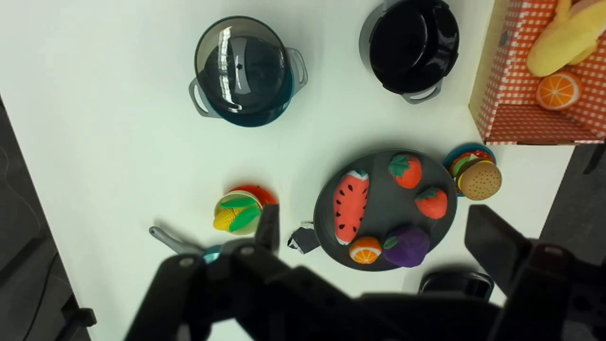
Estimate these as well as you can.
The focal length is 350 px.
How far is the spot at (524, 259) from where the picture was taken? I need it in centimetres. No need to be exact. Approx. 12 cm
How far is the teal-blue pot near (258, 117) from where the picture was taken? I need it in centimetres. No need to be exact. Approx. 44 cm
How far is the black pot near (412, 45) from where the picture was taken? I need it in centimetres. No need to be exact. Approx. 50 cm
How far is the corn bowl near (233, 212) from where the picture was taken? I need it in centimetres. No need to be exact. Approx. 55 cm
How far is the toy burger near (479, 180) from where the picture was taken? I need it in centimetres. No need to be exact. Approx. 55 cm
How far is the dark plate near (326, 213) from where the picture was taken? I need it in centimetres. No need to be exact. Approx. 60 cm
